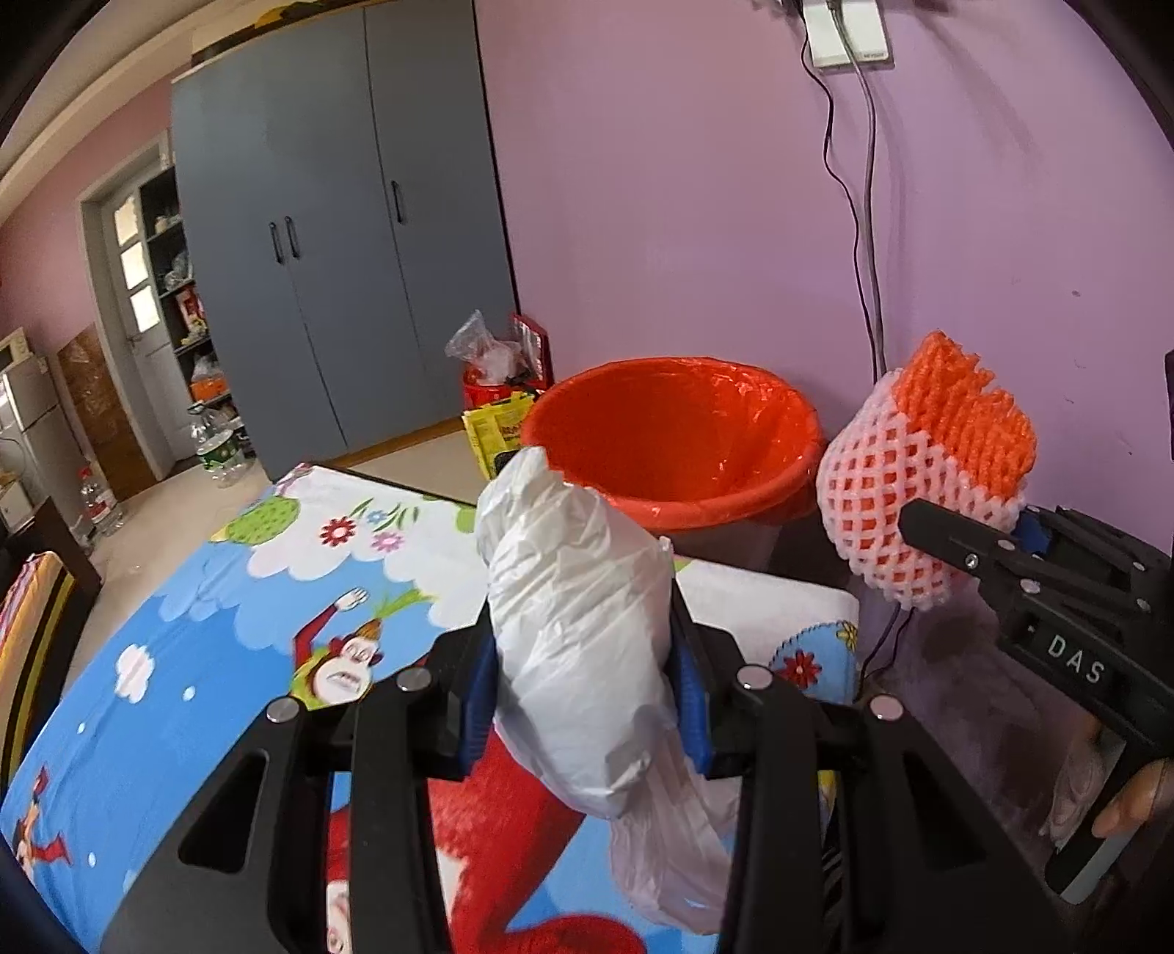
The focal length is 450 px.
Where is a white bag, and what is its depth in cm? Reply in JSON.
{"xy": [580, 581], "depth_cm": 8.7}
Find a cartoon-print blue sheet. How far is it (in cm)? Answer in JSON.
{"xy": [336, 581], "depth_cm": 30.8}
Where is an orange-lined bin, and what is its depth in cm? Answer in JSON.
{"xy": [687, 442], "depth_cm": 51.5}
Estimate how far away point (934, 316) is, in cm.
26.3
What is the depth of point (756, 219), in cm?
41.5
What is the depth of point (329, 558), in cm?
33.2
